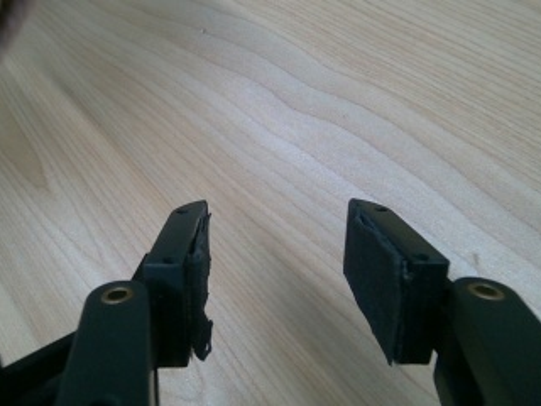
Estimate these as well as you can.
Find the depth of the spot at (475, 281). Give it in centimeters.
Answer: It's roughly 7.2 cm from the lens.
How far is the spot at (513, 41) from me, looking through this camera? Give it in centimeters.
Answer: The depth is 16.9 cm.
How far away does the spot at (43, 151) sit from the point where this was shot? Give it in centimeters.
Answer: About 17.5 cm from the camera.
